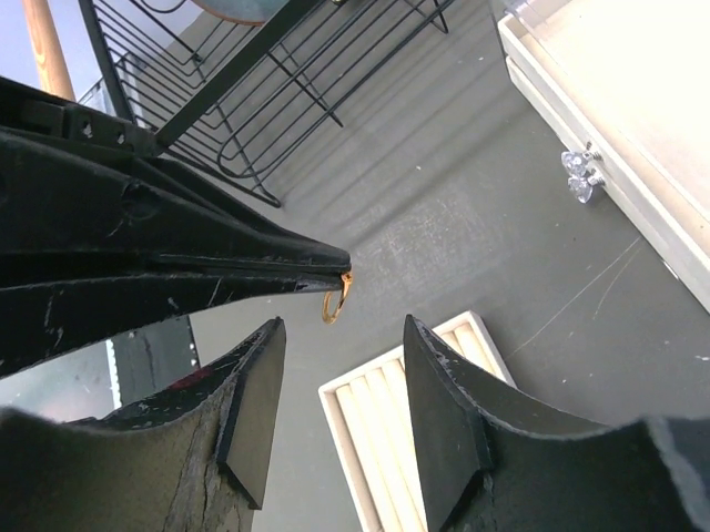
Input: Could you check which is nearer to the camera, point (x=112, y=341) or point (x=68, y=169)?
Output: point (x=68, y=169)
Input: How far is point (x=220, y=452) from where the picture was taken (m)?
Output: 0.076
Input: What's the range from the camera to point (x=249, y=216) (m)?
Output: 0.161
